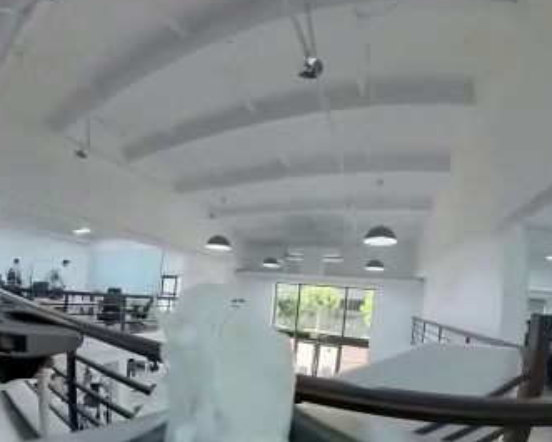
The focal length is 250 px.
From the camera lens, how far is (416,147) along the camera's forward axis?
384.4 centimetres

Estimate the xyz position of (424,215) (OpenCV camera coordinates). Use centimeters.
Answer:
(339.9, -20.8, 548.7)

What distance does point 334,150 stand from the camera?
4255mm

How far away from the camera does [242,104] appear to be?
3.316m

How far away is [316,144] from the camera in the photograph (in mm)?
4088

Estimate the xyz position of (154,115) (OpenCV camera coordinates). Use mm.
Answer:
(-1729, -1596, 3418)

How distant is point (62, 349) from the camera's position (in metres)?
0.194

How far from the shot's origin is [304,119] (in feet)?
11.461

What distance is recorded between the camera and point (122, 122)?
3453 mm

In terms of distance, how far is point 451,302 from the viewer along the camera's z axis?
3.728 meters

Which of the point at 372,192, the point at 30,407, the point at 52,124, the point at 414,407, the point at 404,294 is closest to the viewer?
the point at 414,407

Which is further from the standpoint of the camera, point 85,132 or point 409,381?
point 85,132

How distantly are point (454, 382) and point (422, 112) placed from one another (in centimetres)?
310.8

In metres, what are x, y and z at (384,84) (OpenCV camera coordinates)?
(1.272, -1.634, 2.811)

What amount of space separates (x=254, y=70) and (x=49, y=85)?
8.444 ft

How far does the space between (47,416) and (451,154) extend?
560.4 centimetres

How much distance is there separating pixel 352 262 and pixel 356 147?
3403 millimetres

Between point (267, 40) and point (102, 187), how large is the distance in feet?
12.304

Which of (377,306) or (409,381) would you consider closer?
(409,381)

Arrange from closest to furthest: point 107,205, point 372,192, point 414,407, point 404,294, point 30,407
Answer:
point 414,407
point 30,407
point 107,205
point 372,192
point 404,294

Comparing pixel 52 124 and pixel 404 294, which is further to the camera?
pixel 404 294

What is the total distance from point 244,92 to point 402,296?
5.926 m

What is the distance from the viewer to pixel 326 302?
22.146 ft
